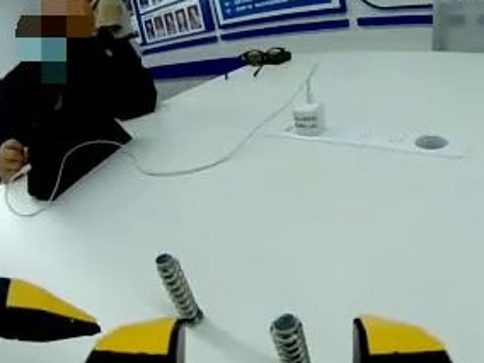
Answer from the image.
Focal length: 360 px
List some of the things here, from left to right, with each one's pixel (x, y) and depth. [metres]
- metal spring: [169, 270], 0.208 m
- black glasses: [254, 58], 1.086 m
- white power adapter: [309, 118], 0.482 m

